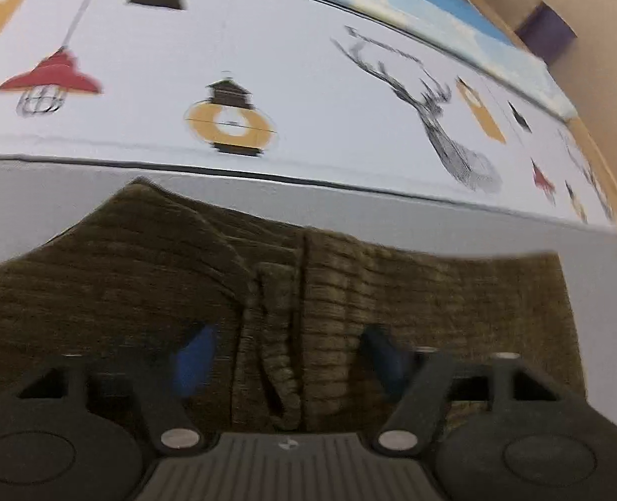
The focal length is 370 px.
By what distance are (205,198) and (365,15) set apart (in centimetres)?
44.8

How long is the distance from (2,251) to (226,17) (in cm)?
30.3

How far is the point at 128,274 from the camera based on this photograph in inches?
5.36

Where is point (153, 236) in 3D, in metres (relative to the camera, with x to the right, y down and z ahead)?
(-0.063, -0.006, 0.143)

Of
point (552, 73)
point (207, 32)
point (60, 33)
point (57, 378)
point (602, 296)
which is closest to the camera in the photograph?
point (57, 378)

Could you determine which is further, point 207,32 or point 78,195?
point 207,32

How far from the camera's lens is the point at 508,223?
0.363m

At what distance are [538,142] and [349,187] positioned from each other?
52.6cm

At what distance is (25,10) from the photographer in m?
0.204

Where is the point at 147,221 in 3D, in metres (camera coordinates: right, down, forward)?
(-0.066, -0.012, 0.143)

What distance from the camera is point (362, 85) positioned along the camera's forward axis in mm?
354

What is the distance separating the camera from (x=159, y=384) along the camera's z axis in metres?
0.078

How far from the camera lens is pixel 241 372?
140 millimetres

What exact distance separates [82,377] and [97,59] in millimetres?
248

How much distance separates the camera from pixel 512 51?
80.3 cm

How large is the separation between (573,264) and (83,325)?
53.9 cm

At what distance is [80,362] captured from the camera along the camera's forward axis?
8.2 cm

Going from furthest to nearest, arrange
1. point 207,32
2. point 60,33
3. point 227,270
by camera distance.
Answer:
point 207,32 → point 60,33 → point 227,270

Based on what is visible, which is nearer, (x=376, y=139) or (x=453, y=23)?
(x=376, y=139)

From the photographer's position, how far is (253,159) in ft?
0.784

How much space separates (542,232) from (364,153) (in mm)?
278

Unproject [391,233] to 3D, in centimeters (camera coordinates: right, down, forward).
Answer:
(6.1, -1.3, 26.6)

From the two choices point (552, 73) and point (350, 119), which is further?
point (552, 73)
